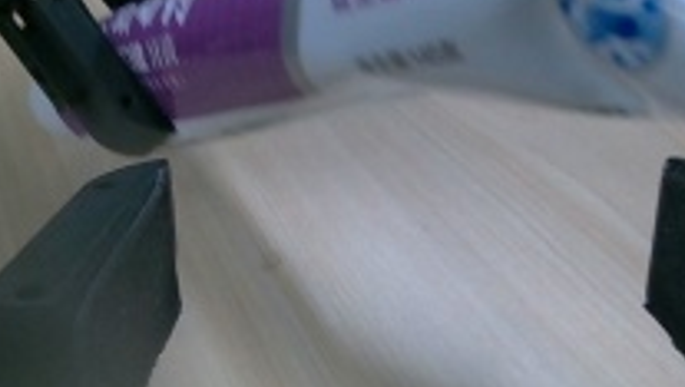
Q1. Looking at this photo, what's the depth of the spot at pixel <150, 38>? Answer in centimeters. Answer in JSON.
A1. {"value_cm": 14.9}

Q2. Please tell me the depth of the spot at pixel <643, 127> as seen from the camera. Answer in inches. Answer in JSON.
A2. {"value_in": 8.0}

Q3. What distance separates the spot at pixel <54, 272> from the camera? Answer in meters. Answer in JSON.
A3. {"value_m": 0.073}

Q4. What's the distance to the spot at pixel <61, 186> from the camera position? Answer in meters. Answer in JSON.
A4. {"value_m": 0.243}

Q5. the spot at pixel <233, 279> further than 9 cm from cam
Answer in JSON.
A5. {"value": true}

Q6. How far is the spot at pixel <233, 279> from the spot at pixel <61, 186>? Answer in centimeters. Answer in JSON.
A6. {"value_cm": 8.2}

